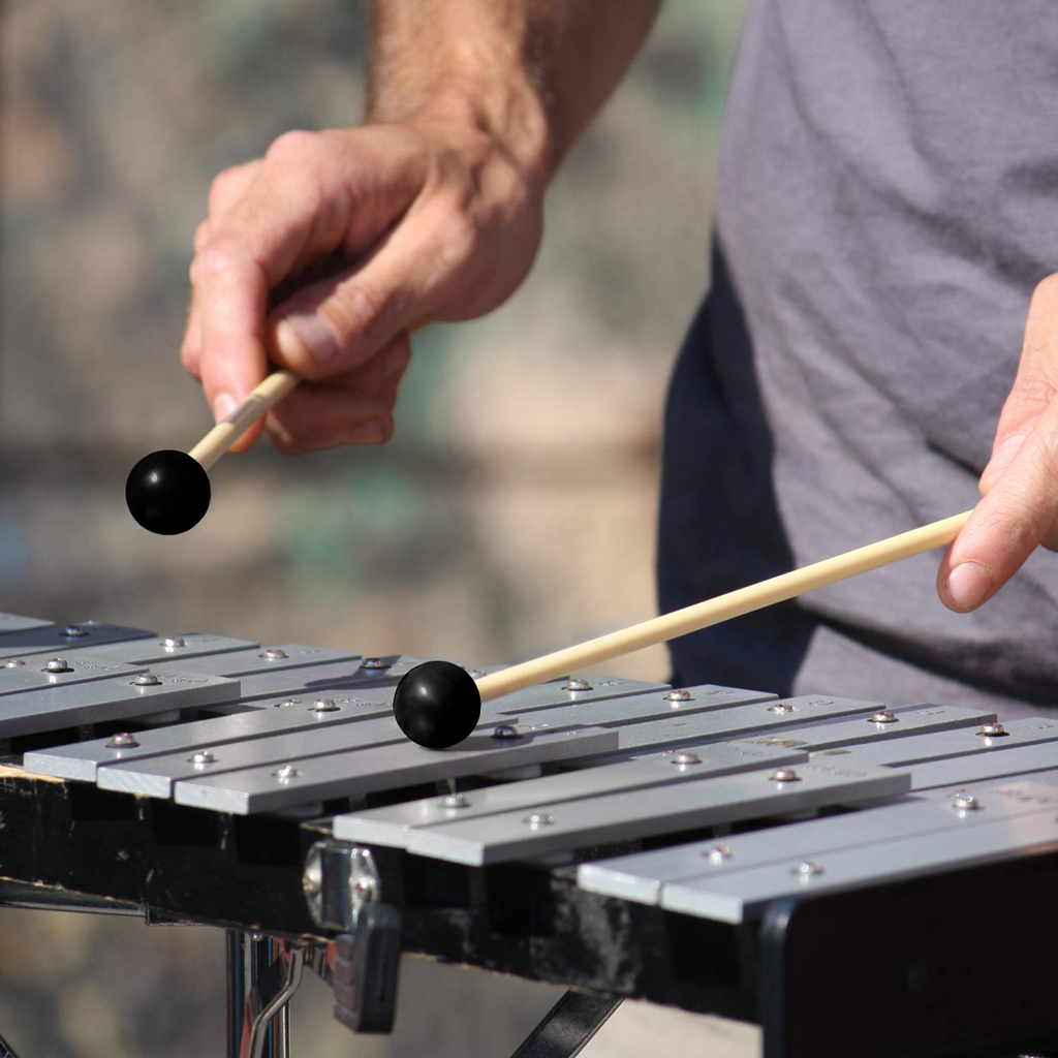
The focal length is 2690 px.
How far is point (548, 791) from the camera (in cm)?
80.8
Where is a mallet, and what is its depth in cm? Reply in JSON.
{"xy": [461, 697], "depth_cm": 83.6}
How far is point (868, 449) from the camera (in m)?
1.10
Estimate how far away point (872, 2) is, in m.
1.11
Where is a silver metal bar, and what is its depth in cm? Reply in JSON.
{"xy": [250, 739], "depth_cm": 86.5}
